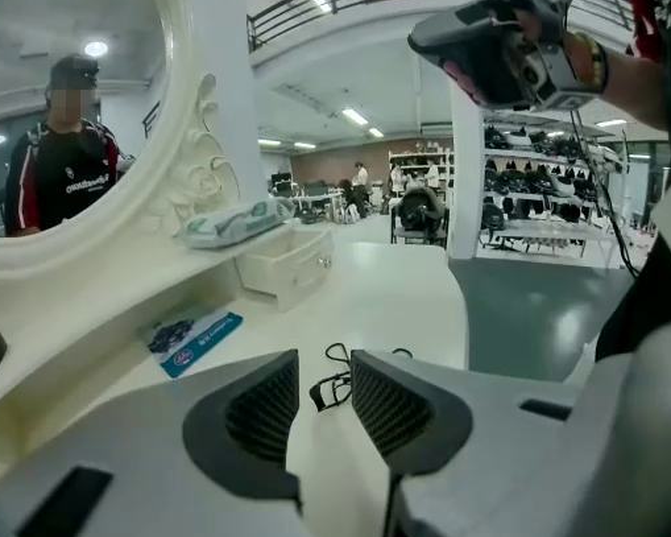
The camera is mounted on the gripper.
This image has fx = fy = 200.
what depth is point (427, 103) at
Around 120.3 inches
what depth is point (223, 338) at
Around 8.6 inches
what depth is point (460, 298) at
Around 10.0 inches
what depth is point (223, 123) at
Around 13.3 inches
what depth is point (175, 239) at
Around 10.6 inches
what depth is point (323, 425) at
Around 5.2 inches
